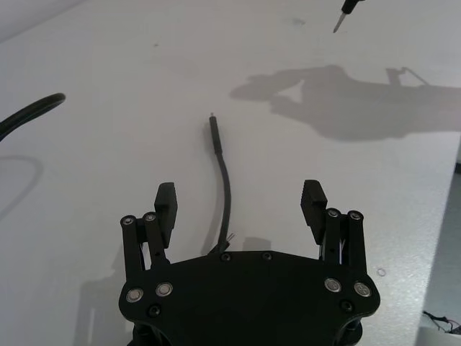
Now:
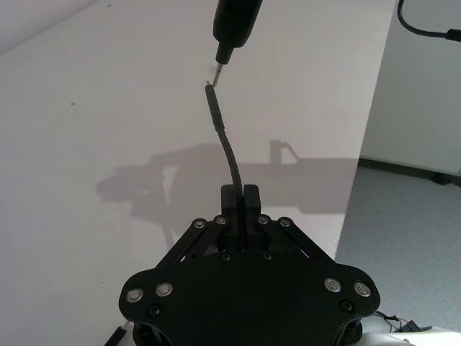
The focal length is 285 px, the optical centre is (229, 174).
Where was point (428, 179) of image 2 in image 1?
out of view
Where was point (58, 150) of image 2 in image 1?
[134, 98]
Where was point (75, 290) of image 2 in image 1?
hidden
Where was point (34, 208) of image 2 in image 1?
[113, 147]
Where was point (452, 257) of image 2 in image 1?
out of view
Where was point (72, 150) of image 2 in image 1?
[147, 99]
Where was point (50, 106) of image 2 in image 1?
[126, 61]
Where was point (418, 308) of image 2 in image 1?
out of view
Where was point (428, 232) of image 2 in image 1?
out of view
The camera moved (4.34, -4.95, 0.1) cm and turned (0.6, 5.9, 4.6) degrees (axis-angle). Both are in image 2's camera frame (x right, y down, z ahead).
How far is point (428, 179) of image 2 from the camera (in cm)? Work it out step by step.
Same point in image 1: out of view, so can't triangulate
Estimated depth ≈ 115.8 cm
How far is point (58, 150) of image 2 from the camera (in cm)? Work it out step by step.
Same point in image 1: (134, 98)
Lens distortion: small
With the camera's turn undone = (134, 98) rotated by (-0.6, -5.9, -4.6) degrees = (94, 107)
Shift in y = 107 - 150 = -43 px
Pixels from centre = 107 - 174 = -67 px
Depth = (focal length * move down - pixels from centre * move ahead) / shift = (285 * (-4.95) - (-67) * 0.1) / (-43) = (-1410.75 - (-6.7)) / (-43) = -1404.05 / (-43) = 32.7 cm
